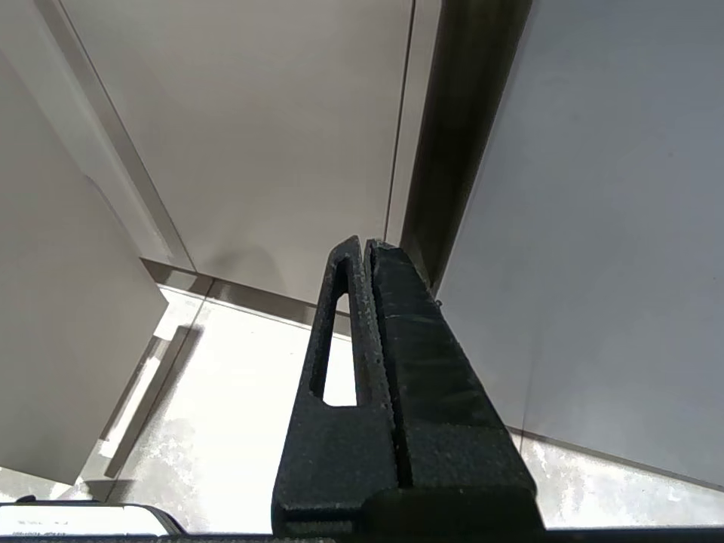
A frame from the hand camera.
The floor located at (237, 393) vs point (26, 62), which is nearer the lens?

Point (26, 62).

